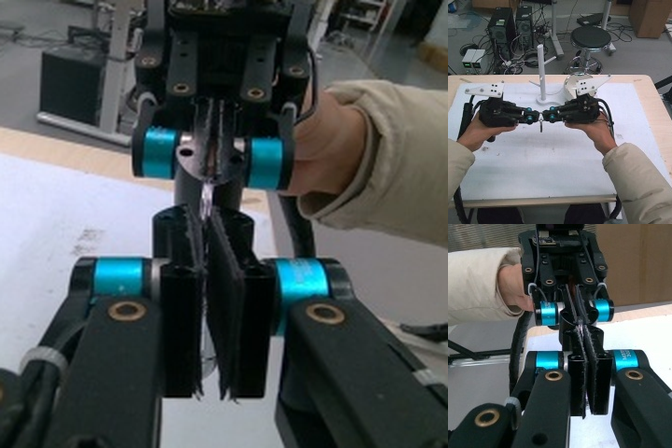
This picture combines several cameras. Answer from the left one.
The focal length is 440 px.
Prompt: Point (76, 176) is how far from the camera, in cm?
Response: 54.8

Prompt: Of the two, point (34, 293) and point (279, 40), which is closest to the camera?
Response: point (279, 40)

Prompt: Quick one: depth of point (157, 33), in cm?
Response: 17.5

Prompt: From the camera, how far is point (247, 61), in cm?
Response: 17.6

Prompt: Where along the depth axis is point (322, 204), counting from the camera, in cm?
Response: 30.5

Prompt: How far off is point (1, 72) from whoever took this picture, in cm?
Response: 258.1

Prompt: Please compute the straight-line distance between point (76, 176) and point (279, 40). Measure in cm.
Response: 42.3

